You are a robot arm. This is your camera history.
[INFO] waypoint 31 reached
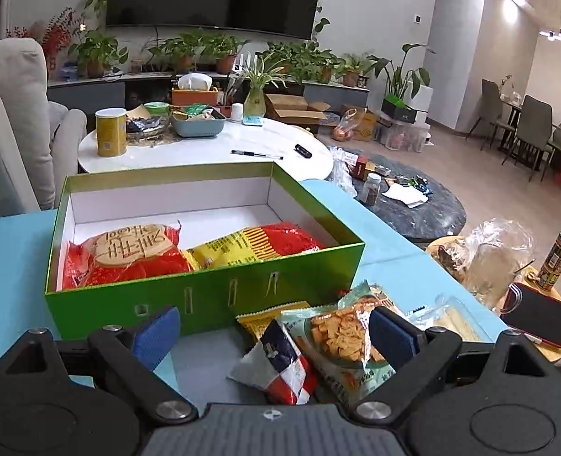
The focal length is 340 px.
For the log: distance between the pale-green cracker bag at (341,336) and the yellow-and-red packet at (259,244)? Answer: 13.0 centimetres
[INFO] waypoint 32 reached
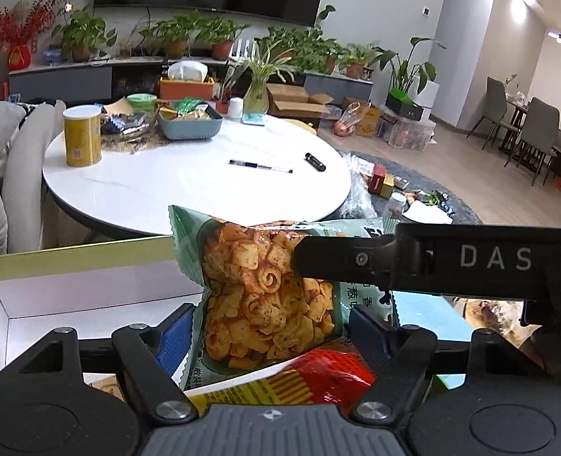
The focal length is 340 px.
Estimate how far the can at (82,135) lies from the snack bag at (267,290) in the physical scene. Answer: 63.1 centimetres
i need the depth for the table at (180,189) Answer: 61.4 centimetres
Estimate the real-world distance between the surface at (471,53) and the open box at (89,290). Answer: 441.3 centimetres
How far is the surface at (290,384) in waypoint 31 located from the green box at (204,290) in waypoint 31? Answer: 9.4 centimetres
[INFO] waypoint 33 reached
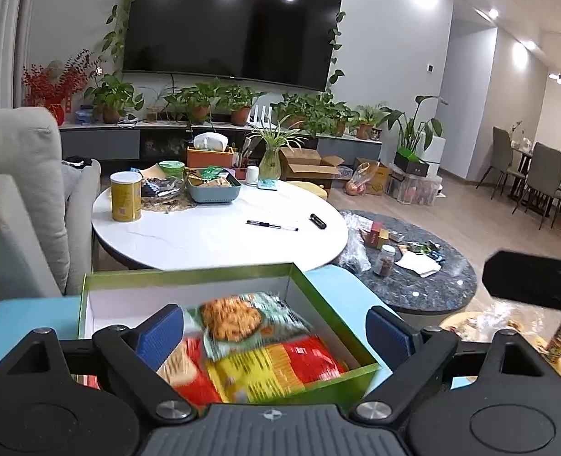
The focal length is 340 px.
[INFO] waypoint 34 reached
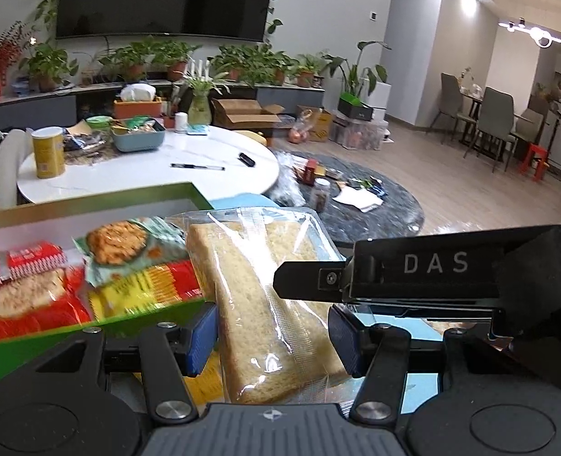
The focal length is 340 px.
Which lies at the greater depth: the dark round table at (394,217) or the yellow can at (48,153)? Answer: the dark round table
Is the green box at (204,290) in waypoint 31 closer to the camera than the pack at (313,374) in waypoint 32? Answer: no
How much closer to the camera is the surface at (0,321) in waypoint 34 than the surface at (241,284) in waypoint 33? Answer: 25.4 centimetres
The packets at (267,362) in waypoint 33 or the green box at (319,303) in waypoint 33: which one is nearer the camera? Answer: the packets
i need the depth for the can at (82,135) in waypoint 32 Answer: 58.5 centimetres
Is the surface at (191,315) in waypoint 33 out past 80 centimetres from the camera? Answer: no
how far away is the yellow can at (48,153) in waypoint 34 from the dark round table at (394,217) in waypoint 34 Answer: 96.5 centimetres
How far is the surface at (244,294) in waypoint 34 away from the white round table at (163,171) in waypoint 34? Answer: 74.2 centimetres
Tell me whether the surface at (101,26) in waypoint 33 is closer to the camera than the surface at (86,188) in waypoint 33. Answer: no
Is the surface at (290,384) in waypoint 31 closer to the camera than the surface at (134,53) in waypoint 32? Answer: yes
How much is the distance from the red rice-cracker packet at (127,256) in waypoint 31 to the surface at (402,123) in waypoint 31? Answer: 269.9 centimetres
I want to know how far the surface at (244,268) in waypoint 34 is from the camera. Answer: 16.2 centimetres
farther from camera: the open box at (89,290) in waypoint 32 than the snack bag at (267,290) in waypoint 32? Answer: yes
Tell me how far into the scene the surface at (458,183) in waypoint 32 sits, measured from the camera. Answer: 234.0 centimetres
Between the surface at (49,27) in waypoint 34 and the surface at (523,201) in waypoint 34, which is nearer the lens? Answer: the surface at (49,27) in waypoint 34
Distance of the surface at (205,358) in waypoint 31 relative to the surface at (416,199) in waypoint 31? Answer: 92.6 centimetres
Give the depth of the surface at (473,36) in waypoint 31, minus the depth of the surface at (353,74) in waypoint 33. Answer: 55.9 centimetres
